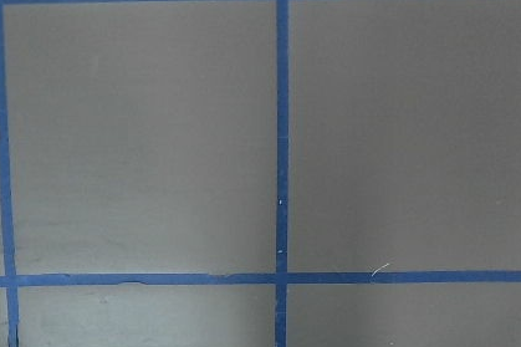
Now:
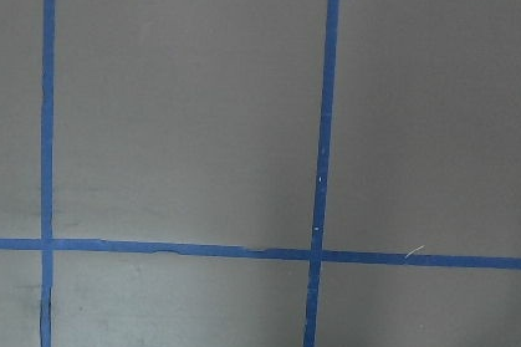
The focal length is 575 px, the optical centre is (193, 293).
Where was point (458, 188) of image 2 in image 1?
[420, 203]
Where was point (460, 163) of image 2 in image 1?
[421, 178]
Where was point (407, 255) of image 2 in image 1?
[373, 273]
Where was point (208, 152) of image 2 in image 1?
[167, 181]
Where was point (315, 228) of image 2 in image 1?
[278, 250]
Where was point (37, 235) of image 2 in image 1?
[1, 273]
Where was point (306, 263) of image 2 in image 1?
[272, 286]
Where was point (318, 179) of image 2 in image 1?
[279, 202]
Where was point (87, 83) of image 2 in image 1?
[42, 119]
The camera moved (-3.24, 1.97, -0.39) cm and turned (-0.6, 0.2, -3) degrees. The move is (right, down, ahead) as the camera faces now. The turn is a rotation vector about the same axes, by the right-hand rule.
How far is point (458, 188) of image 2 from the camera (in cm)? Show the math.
In image 1: (420, 203)
Lens distortion: small
Without the rotation = (420, 203) rotated by (0.6, -0.2, 3) degrees = (423, 209)
Disparity in x = 423 - 458 = -35 px
Pixels from centre = 423 - 193 = 230 px
Depth = (focal length · move right - pixels from centre · move ahead) / disparity = (575 · (-3.24) - 230 · (-0.39)) / (-35) = (-1863 - (-89.7)) / (-35) = -1773.3 / (-35) = 50.7 cm
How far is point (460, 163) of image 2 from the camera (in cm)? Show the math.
In image 1: (421, 178)
Lens distortion: small
Without the rotation = (421, 178) rotated by (0.6, -0.2, 3) degrees = (425, 184)
Disparity in x = 425 - 460 = -35 px
Pixels from centre = 425 - 193 = 232 px
Depth = (focal length · move right - pixels from centre · move ahead) / disparity = (575 · (-3.24) - 232 · (-0.39)) / (-35) = (-1863 - (-90.48)) / (-35) = -1772.52 / (-35) = 50.6 cm
